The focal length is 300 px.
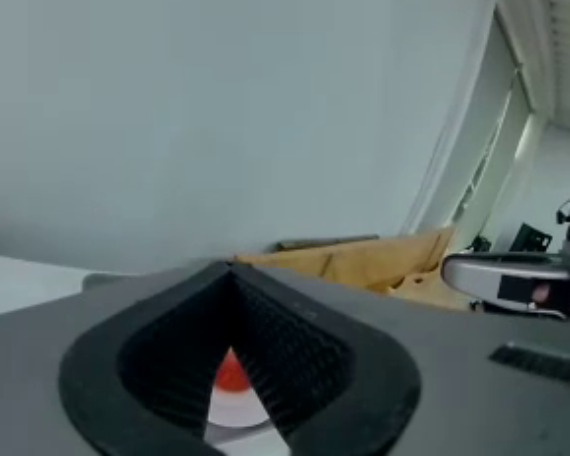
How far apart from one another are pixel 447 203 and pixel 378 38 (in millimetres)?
2022

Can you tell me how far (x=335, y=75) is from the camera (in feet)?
2.299

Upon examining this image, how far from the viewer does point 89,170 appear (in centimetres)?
46.3

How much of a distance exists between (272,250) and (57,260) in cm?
57.5

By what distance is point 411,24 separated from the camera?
31.25 inches

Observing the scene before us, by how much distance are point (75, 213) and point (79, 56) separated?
0.992ft

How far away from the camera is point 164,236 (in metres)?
0.653

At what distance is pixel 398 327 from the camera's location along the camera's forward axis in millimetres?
82

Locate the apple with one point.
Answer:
[230,370]

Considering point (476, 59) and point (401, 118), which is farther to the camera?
point (476, 59)

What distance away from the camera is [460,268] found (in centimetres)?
25.5

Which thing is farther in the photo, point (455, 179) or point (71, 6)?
point (455, 179)

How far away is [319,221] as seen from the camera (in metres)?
0.989

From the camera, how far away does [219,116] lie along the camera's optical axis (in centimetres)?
56.6

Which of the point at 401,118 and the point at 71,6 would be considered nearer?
the point at 71,6

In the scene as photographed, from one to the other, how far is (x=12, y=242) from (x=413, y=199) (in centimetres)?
148.9

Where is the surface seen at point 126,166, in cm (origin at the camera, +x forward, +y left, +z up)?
(50.4, 29.8, 10.5)

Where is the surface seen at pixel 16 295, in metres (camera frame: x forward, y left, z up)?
(0.314, 0.342, -0.120)
